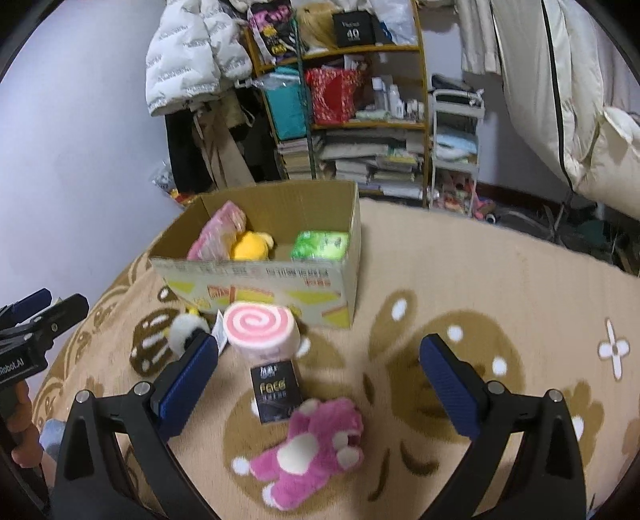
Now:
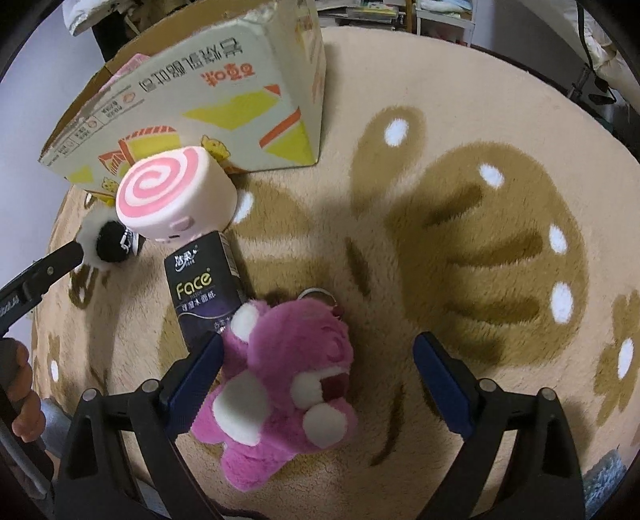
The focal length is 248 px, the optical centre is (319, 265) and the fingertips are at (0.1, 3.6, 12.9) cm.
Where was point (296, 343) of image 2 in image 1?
[338, 417]
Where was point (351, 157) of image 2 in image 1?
[371, 326]
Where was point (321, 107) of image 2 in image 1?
[356, 285]
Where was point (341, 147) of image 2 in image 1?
[366, 318]
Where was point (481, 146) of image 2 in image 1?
[452, 314]
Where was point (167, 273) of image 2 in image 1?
[252, 376]
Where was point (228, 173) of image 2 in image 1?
[297, 325]
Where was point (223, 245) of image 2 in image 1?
[293, 368]
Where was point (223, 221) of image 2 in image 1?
[292, 353]
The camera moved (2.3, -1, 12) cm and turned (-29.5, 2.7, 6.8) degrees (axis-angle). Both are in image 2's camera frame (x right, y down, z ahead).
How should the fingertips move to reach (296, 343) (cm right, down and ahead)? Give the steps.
In image 1: (338, 417)
Lens distortion: too large to triangulate
Depth by eye ~ 9.2 cm
Right of the camera = (x - centre x) * depth / focal length = (296 - 319) * 9.2 / 248 = -0.9 cm
Down from the camera = (y - centre y) * depth / focal length = (343 - 265) * 9.2 / 248 = 2.9 cm
From the fingertips = (right, down, depth) - fingertips = (-0.9, 2.9, 9.2) - (0.1, 3.6, 12.9) = (-1.0, -0.7, -3.7) cm
Between the fingers? maybe
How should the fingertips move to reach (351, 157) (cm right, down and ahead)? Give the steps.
In image 1: (371, 326)
Lens distortion: too large to triangulate
Depth by eye ~ 15.4 cm
Right of the camera ~ 2.2 cm
Down from the camera ~ -7.3 cm
From the fingertips = (right, down, depth) - fingertips = (2.2, -7.3, 15.4) - (0.1, 3.6, 12.9) = (2.1, -10.9, 2.5) cm
Between the fingers? no
